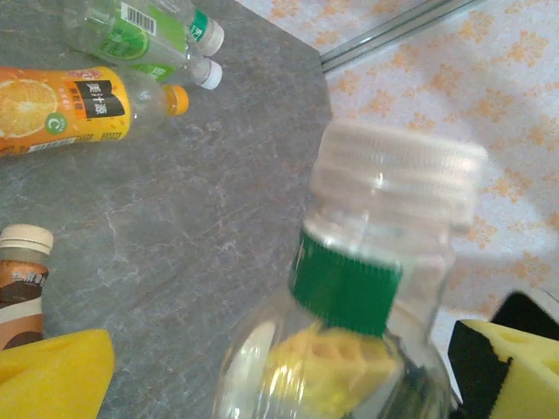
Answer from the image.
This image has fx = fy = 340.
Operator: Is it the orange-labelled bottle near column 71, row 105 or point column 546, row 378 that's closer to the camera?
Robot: point column 546, row 378
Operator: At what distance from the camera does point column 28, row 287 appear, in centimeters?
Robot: 22.9 cm
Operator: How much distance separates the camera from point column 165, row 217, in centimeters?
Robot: 36.7 cm
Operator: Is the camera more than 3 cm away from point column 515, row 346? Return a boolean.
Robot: true
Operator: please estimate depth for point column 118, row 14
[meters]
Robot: 0.296 m
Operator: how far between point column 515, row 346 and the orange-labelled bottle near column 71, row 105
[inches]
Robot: 11.5 in
